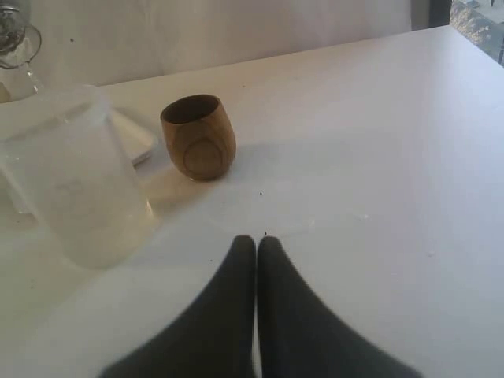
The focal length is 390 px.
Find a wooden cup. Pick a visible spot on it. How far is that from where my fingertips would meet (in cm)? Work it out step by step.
Where the fingertips would meet: pixel (256, 279), depth: about 12.0 cm
Wooden cup: pixel (198, 138), depth: about 42.4 cm
Ahead = object depth - fingertip depth = 42.4 - 12.0 = 30.4 cm
Right of the fingertips: about -5.9 cm
Down from the fingertips: about -6.9 cm
Distance = sqrt(ahead^2 + right^2 + down^2) = sqrt(30.4^2 + (-5.9)^2 + (-6.9)^2) = 31.7 cm
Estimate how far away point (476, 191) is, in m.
0.363
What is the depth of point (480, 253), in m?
0.309
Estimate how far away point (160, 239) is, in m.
0.401
